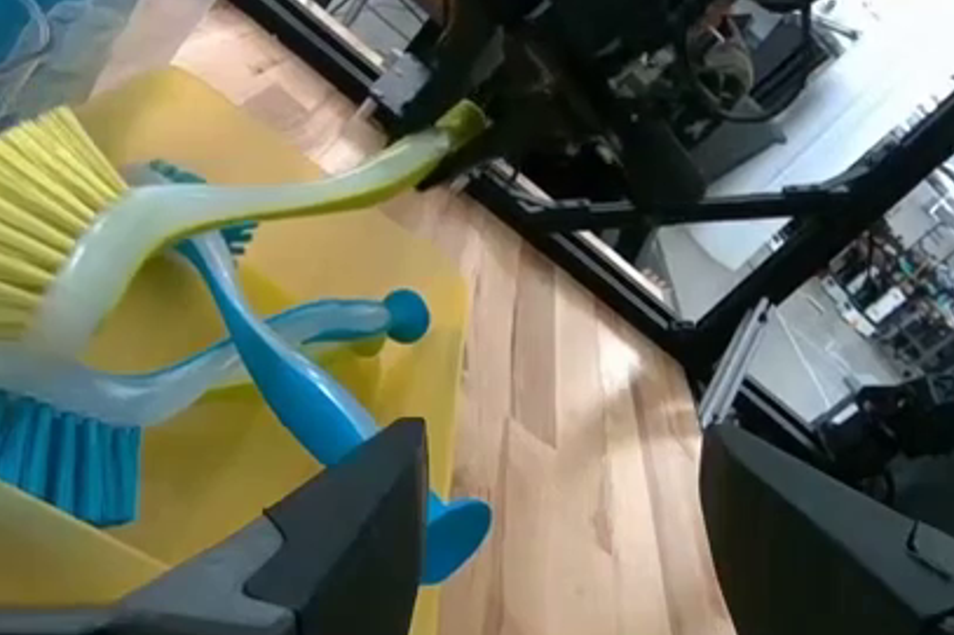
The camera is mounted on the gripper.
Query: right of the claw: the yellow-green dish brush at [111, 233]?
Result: no
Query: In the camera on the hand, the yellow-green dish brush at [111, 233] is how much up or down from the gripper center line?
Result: up: 0.009 metres
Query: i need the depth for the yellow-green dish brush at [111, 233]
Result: roughly 0.209 metres
